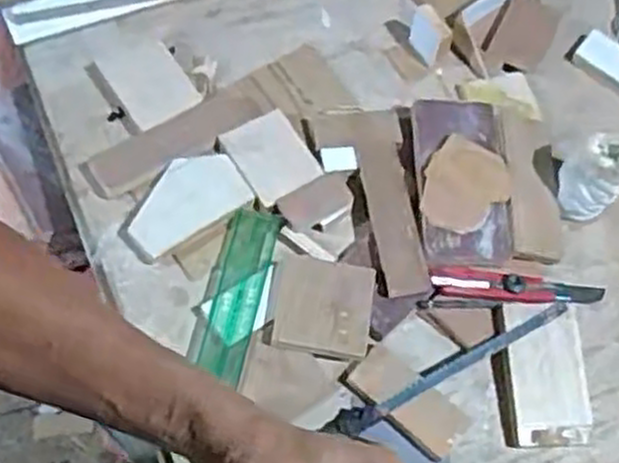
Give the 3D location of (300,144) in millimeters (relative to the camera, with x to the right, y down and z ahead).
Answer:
(-10, -93, 856)

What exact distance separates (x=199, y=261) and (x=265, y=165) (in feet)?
0.405

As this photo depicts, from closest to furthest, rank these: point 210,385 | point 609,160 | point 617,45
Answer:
point 210,385
point 609,160
point 617,45

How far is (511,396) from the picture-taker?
0.758 metres

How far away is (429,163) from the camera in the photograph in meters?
0.837

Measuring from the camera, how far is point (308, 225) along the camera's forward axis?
0.819 metres

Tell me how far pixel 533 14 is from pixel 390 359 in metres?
0.462

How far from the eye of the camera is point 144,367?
402mm

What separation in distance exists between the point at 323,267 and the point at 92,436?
822 millimetres

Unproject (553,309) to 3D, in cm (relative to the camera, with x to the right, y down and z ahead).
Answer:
(25.2, 8.2, 80.3)

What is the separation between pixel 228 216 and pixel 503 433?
0.353 metres

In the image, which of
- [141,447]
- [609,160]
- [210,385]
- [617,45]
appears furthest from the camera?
[617,45]

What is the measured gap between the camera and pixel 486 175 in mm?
835

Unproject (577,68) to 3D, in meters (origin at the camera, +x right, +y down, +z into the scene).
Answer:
(0.325, -0.196, 0.966)

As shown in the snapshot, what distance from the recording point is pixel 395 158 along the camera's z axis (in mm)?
851

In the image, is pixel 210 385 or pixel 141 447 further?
pixel 141 447

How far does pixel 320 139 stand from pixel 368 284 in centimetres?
18.0

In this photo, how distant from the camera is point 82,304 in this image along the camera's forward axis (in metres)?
0.411

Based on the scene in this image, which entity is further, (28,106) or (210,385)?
(28,106)

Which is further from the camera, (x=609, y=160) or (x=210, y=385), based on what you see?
(x=609, y=160)

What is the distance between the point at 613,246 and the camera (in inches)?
34.06

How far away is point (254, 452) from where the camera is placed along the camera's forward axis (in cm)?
37.3

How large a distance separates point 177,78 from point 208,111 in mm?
52
